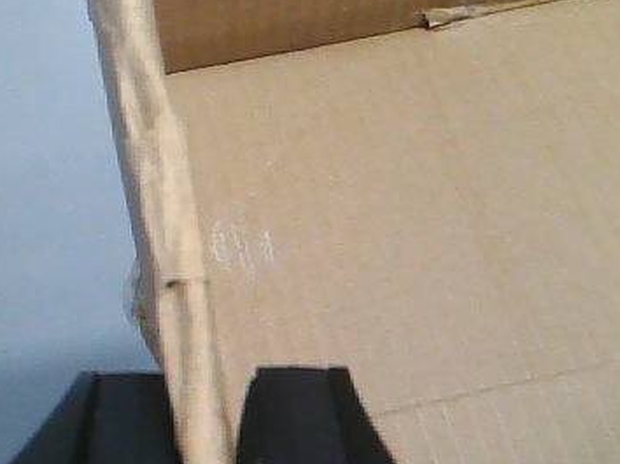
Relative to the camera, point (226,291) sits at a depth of 302 mm.
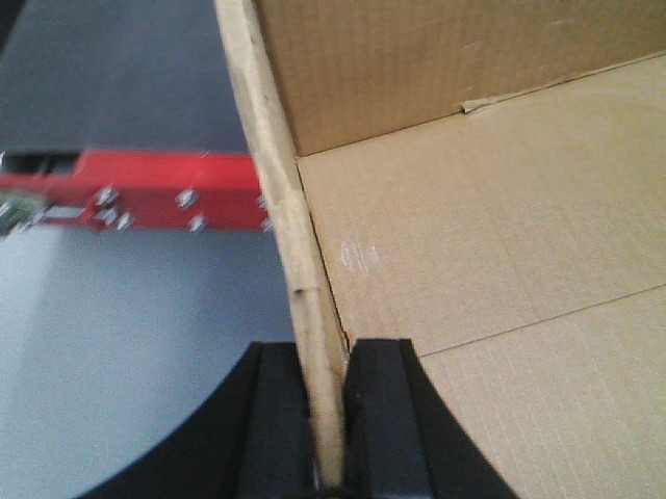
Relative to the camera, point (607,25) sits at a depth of 304 mm.
